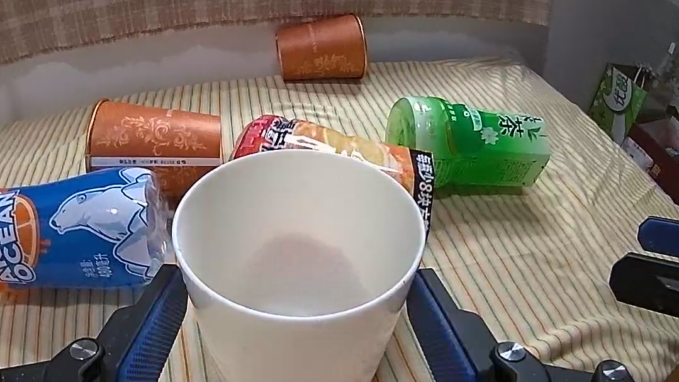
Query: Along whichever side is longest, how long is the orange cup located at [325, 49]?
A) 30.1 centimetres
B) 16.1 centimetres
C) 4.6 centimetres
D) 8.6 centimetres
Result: D
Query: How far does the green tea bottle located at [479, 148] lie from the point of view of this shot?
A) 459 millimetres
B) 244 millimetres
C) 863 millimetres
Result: B
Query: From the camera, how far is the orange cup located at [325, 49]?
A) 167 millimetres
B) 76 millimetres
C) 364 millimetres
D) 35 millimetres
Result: C
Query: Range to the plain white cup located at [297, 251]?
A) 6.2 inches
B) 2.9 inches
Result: A
